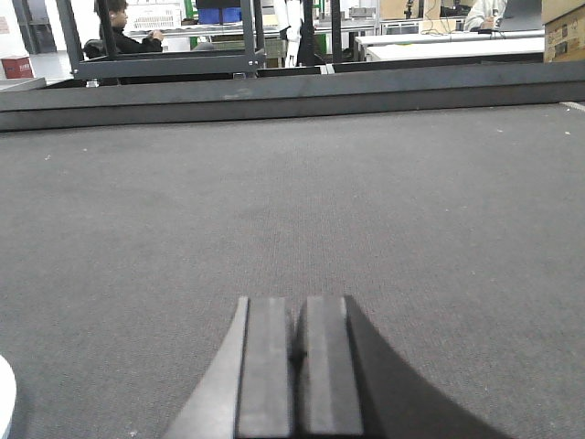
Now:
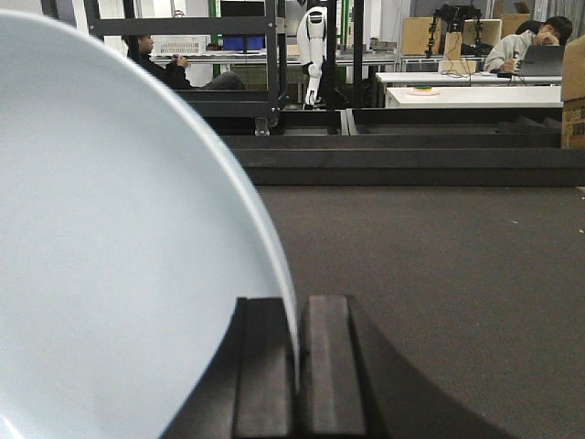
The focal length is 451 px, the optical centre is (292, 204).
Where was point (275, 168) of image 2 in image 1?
[252, 101]
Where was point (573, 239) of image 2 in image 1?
[560, 139]
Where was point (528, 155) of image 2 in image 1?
[512, 70]
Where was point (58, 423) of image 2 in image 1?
out of view
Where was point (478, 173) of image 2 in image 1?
[461, 93]
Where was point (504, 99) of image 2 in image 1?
[485, 50]
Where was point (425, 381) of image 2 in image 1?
on the gripper
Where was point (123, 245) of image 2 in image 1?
out of view
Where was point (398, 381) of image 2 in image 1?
on the gripper
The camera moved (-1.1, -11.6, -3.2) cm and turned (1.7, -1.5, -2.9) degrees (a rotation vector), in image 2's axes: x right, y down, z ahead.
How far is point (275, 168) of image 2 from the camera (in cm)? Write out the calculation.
Match in image 1: (252, 101)
Lens distortion: small
With the camera's turn undone = (252, 101) rotated by (-1.7, 1.5, 2.9) degrees = (269, 114)
Disparity in y = 114 - 168 = -54 px
Pixels from centre = 114 - 204 = -90 px
Depth = (focal length * move down - pixels from centre * move ahead) / disparity = (451 * (-11.6) - (-90) * (-3.2)) / (-54) = (-5231.6 - 288) / (-54) = -5519.6 / (-54) = 102.2 cm
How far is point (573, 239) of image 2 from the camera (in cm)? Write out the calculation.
Match in image 1: (560, 139)
Lens distortion: small
With the camera's turn undone = (560, 139) rotated by (-1.7, 1.5, 2.9) degrees = (578, 166)
Disparity in y = 166 - 239 = -73 px
Pixels from centre = 166 - 204 = -38 px
Depth = (focal length * move down - pixels from centre * move ahead) / disparity = (451 * (-11.6) - (-38) * (-3.2)) / (-73) = (-5231.6 - 121.6) / (-73) = -5353.2 / (-73) = 73.3 cm
